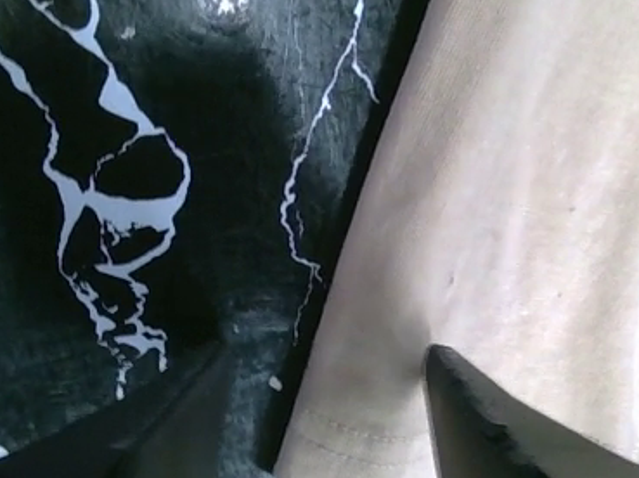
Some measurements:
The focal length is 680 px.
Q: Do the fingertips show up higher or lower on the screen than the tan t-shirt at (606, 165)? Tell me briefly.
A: The fingertips are lower in the image.
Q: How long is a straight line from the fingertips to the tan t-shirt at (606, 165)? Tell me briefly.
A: roughly 8.3cm
